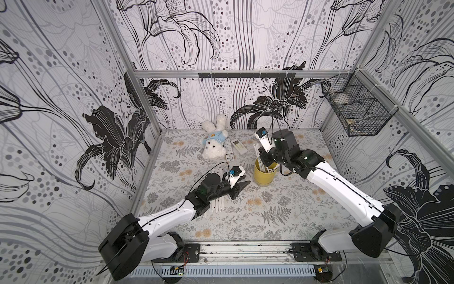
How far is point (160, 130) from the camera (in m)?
1.265
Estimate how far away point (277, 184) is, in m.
0.969
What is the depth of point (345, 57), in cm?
89.5
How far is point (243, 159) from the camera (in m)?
1.076
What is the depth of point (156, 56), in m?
0.880
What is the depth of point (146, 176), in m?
1.045
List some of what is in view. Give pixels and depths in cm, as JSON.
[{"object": "white remote control", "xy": [229, 154], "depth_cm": 108.0}, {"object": "white teddy bear blue shirt", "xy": [214, 148], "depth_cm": 102.2}, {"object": "white remote with screen", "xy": [237, 145], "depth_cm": 113.4}, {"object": "black wire basket", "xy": [360, 105], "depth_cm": 90.7}]
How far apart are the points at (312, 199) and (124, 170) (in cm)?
99.5
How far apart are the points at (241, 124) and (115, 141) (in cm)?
76.7
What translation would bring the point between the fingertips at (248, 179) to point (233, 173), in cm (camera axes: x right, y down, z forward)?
-6.5, -4.3, -11.4
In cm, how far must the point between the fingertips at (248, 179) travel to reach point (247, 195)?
20.4
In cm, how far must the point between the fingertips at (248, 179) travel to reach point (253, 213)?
22.1
